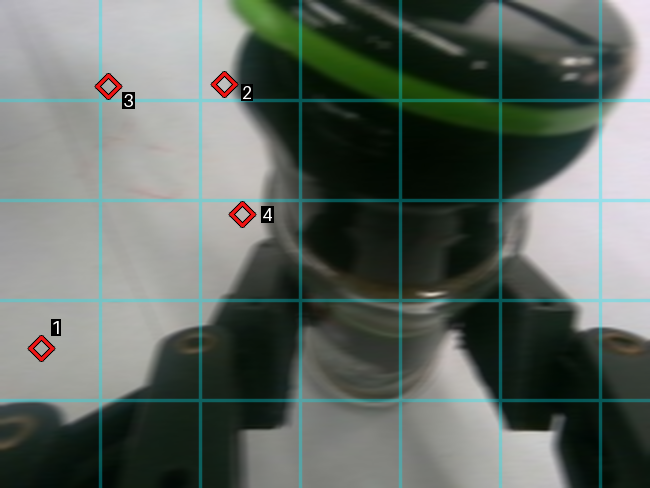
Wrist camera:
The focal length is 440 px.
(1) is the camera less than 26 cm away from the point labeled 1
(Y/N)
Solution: Y
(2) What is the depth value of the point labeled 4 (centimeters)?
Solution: 16.5 cm
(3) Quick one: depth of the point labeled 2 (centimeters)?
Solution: 20.3 cm
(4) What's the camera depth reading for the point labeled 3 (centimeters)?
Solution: 20.5 cm
